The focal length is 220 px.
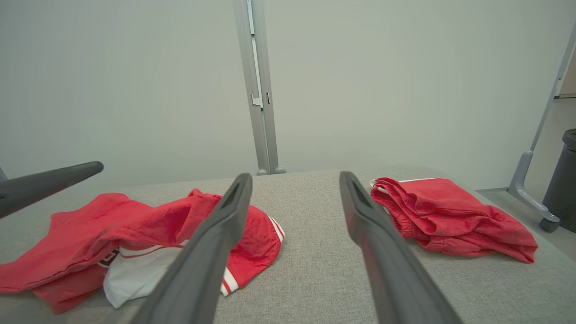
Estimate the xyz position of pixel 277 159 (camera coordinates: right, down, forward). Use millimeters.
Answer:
(-35, -6, 790)

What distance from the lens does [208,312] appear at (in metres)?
0.060

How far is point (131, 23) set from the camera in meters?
0.604

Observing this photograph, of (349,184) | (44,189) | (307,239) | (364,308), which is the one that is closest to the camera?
(349,184)

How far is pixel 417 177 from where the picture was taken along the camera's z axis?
44.5 cm

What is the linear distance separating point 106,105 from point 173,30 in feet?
1.059

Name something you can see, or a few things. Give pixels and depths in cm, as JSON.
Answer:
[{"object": "garment", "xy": [135, 233], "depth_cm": 20.2}]

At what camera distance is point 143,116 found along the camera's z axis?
0.707m

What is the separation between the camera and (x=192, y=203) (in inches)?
9.08

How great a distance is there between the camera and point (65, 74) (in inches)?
25.43

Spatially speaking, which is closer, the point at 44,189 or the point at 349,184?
the point at 349,184

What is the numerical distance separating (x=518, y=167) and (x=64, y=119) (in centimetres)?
164.4

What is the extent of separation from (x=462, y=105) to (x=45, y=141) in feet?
4.698

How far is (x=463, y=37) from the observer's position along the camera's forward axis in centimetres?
65.5

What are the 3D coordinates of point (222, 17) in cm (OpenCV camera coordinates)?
(-18.2, -40.1, 61.1)

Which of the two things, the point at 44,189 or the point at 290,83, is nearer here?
the point at 44,189

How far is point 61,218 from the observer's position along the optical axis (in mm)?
356

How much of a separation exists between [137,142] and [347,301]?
79.5cm
